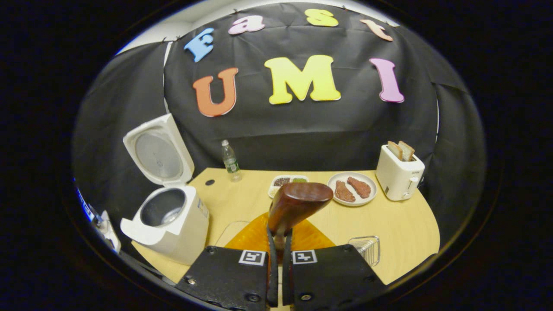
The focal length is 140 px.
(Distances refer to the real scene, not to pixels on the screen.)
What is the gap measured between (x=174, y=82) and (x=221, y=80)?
37.9 cm

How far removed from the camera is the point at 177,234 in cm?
19.8

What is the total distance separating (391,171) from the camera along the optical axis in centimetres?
37.2

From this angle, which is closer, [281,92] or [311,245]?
[311,245]

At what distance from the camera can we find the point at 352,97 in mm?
558

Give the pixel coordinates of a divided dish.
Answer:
[282, 181]

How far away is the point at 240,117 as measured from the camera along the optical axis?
0.699 m

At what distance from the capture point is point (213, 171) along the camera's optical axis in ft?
2.575

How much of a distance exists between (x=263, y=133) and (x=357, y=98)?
53.3 cm

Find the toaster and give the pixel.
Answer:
(400, 172)

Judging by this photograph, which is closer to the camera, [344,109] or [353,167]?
[344,109]

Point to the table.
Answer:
[402,229]

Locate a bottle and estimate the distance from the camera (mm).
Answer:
(231,160), 604 mm

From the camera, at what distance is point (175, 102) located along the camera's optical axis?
653 millimetres

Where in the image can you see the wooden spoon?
(298, 205)

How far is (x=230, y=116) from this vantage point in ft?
2.310

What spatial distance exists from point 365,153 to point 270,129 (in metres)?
0.529

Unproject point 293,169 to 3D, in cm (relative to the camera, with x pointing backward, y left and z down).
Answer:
(-75.7, -9.0, 6.6)

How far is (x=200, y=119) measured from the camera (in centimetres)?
71.8

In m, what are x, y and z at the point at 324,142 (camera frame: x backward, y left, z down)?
(-0.670, -0.236, -0.090)

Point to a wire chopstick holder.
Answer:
(367,249)

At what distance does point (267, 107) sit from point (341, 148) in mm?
445

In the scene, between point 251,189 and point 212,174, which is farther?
point 212,174
